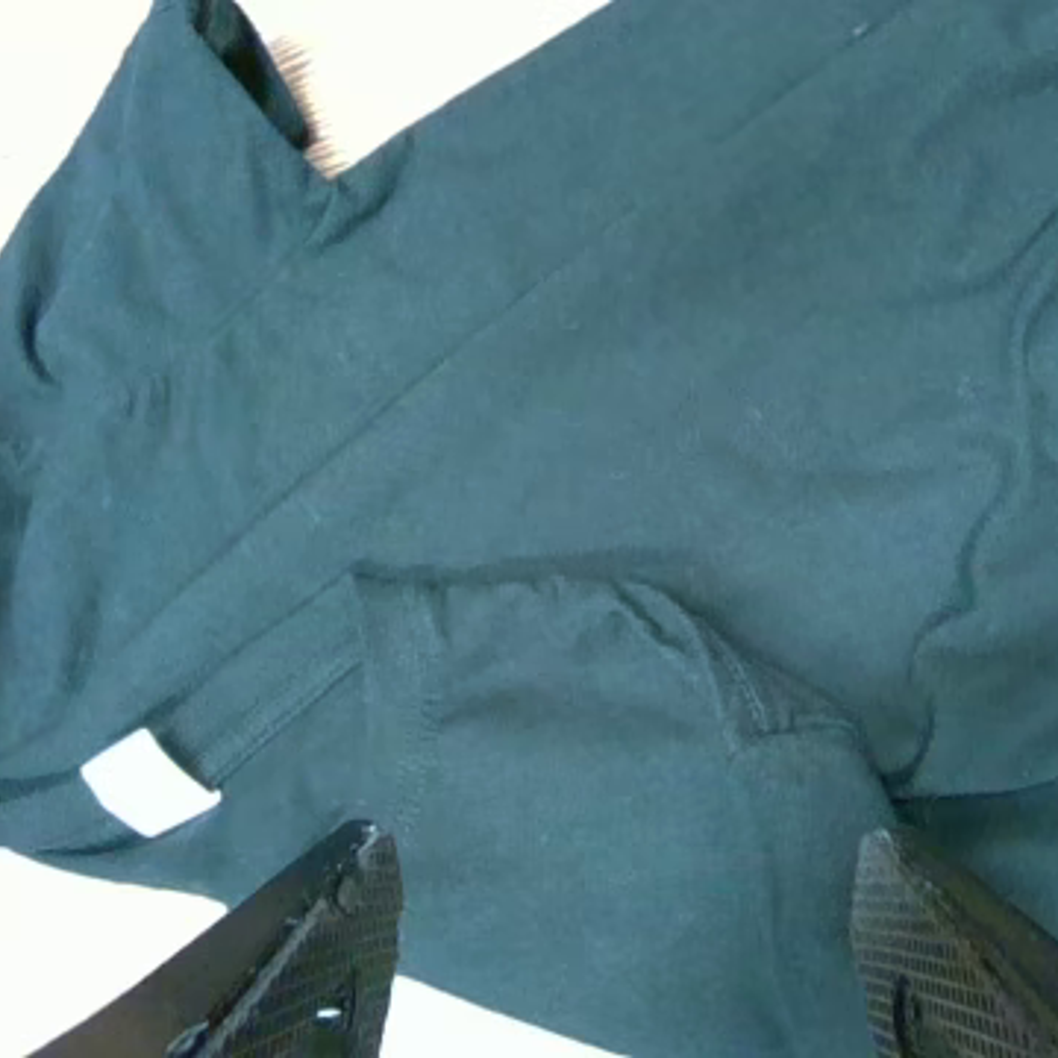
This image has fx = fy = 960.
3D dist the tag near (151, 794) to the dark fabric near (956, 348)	29.8 centimetres
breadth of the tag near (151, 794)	3.7 centimetres
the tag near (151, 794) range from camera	31.9 centimetres
